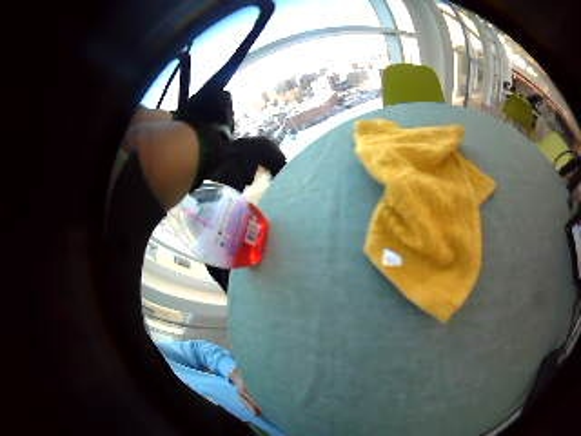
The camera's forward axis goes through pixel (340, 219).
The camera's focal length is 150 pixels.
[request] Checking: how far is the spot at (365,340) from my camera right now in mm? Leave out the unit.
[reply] 114
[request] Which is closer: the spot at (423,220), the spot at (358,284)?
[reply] spot at (423,220)
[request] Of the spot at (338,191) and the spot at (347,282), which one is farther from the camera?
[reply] spot at (338,191)
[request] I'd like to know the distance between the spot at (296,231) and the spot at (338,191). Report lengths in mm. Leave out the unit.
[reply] 83
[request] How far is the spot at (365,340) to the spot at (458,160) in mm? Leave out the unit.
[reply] 252
